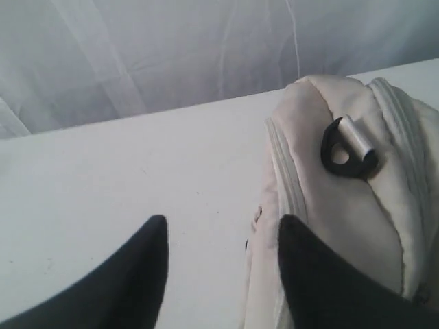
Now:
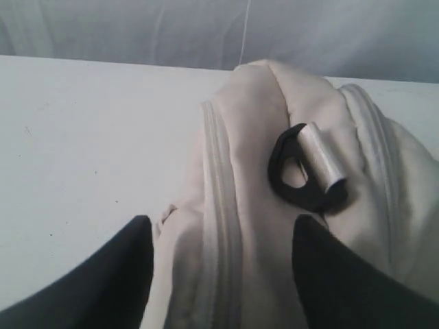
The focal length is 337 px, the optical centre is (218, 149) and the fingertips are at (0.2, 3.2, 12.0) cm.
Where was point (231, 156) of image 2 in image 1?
[291, 152]
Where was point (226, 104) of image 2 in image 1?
[282, 116]
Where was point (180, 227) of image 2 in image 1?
[263, 203]
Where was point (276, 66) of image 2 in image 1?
[315, 78]
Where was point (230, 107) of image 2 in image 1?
[285, 118]
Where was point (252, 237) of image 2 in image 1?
[312, 199]
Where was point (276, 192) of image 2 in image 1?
[328, 170]
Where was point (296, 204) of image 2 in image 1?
[343, 176]
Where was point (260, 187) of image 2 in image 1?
[315, 168]
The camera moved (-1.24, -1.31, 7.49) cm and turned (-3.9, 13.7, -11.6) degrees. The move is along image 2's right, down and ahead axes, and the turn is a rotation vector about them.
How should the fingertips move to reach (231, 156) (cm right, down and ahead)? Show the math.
Same point in image 1: (291, 152)
Lens distortion: small
With the camera's turn undone = (291, 152) rotated by (3.9, -13.7, 11.6) degrees = (210, 136)
Shift in x = 210 - 231 = -21 px
Pixels from centre = 210 - 218 = -8 px
Depth = (focal length * move right - pixels from centre * move ahead) / shift = (337 * (-1.24) - (-8) * 7.49) / (-21) = (-417.88 - (-59.92)) / (-21) = -357.96 / (-21) = 17.0 cm
Right of the camera = (x - centre x) * depth / focal length = (231 - 218) * 17.0 / 337 = 0.7 cm
Down from the camera = (y - centre y) * depth / focal length = (156 - 149) * 17.0 / 337 = 0.4 cm
From the fingertips = (right, down, depth) - fingertips = (0.7, 0.4, 17.0) - (0.2, 3.2, 12.0) = (0.5, -2.8, 5.0) cm
Would the fingertips close on that exact spot? no
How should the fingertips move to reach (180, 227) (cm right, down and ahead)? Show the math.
Same point in image 1: (263, 203)
Lens distortion: small
With the camera's turn undone = (263, 203) rotated by (3.9, -13.7, 11.6) degrees = (173, 179)
Shift in y = 179 - 227 = -48 px
Pixels from centre = 179 - 149 = 30 px
Depth = (focal length * move down - pixels from centre * move ahead) / shift = (337 * (-1.31) - 30 * 7.49) / (-48) = (-441.47 - 224.7) / (-48) = -666.17 / (-48) = 13.9 cm
Right of the camera = (x - centre x) * depth / focal length = (180 - 218) * 13.9 / 337 = -1.6 cm
Down from the camera = (y - centre y) * depth / focal length = (227 - 149) * 13.9 / 337 = 3.2 cm
From the fingertips = (right, down, depth) - fingertips = (-1.6, 3.2, 13.9) - (0.2, 3.2, 12.0) = (-1.8, 0.0, 1.9) cm
Would the fingertips close on that exact spot? no
